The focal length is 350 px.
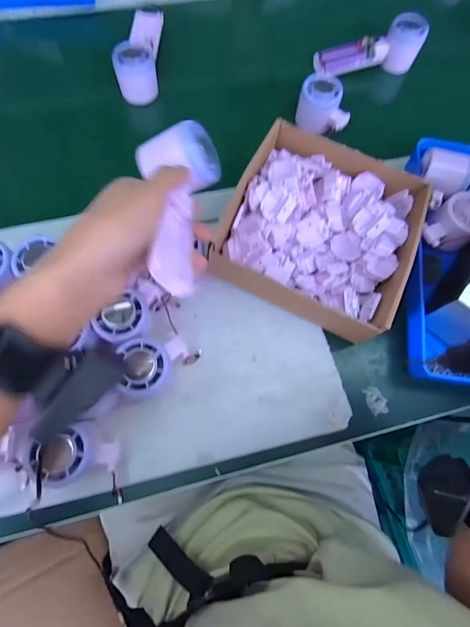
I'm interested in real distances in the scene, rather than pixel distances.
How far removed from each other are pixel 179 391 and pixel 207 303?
0.342 ft

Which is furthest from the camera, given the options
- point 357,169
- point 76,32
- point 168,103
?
point 168,103

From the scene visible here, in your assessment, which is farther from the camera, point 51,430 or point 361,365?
point 361,365

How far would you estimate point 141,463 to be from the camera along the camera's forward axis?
1.180ft

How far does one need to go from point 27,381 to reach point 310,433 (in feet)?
0.918

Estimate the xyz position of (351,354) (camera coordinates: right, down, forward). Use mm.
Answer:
(136, 48, 411)

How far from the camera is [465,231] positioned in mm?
399

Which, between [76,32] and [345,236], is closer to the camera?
[345,236]

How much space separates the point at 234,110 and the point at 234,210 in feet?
1.807

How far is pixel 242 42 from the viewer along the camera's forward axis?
0.767m

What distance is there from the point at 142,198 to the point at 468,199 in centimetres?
38.3

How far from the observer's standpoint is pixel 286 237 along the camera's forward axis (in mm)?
410

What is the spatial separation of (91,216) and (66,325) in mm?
72

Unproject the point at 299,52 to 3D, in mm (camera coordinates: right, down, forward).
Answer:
(145, -584, 766)

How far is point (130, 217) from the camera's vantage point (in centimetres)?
23.6

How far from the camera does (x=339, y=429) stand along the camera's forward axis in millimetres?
380

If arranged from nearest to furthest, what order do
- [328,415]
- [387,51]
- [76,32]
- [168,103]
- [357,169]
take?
1. [328,415]
2. [357,169]
3. [387,51]
4. [76,32]
5. [168,103]

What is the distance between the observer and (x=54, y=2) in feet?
1.807

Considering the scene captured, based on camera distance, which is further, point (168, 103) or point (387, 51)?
point (168, 103)

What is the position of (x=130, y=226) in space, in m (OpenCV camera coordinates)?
(-0.071, -0.059, 0.236)

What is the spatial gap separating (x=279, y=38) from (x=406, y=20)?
350 mm

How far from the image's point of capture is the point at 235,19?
75.5 cm

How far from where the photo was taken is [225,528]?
0.426 m
